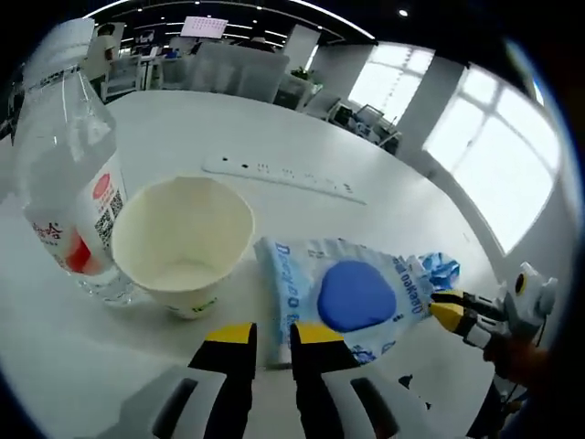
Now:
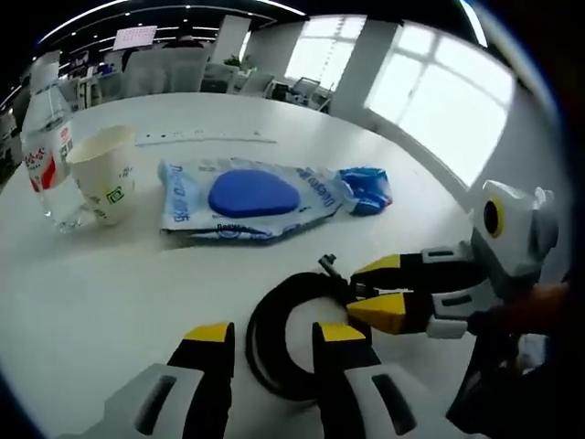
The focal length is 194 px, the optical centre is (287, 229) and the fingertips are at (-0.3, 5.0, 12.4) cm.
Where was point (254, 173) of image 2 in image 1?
[360, 266]
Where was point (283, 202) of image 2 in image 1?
[384, 311]
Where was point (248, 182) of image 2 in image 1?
[356, 281]
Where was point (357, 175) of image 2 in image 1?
[439, 273]
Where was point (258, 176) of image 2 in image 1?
[364, 271]
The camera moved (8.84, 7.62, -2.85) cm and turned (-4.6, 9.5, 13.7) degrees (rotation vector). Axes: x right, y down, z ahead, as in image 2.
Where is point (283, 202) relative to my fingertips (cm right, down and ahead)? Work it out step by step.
In image 1: (384, 311)
Lens distortion: too large to triangulate
Depth by eye ≈ 21.1 cm
Right of the camera = (x − centre x) × depth / focal length = (283 − 287) × 21.1 / 194 = -0.4 cm
Down from the camera = (y − centre y) × depth / focal length = (202 − 229) × 21.1 / 194 = -2.9 cm
Offset = (right, down, depth) − fingertips = (-0.4, -2.9, 21.1) − (-0.3, 5.0, 12.4) = (-0.1, -7.9, 8.7) cm
Would closing now pinch that exact spot? no
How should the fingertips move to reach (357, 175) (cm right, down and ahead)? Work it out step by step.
In image 1: (439, 273)
Lens distortion: too large to triangulate
Depth by eye ≈ 28.0 cm
Right of the camera ≈ 11.0 cm
Down from the camera ≈ -8.4 cm
Offset = (right, down, depth) − fingertips = (11.0, -8.4, 28.0) − (-0.3, 5.0, 12.4) = (11.3, -13.4, 15.6) cm
Would closing now pinch that exact spot? no
